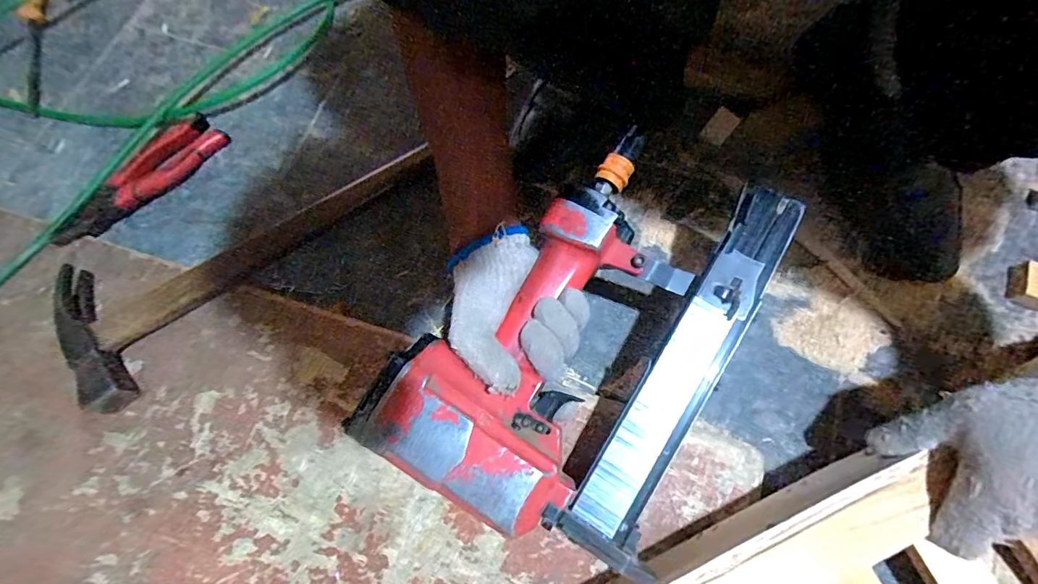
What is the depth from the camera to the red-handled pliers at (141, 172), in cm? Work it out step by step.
Edge pixels: (57, 245), (206, 118)
True size across the line of sight ≈ 21.3 cm
Size in pixels = sqrt((206 - 57)^2 + (245 - 118)^2) = 196 px
Focal length ≈ 460 px
Distance = focal length * true size / size in pixels = 460 * 21.3 / 196 = 50.0 cm
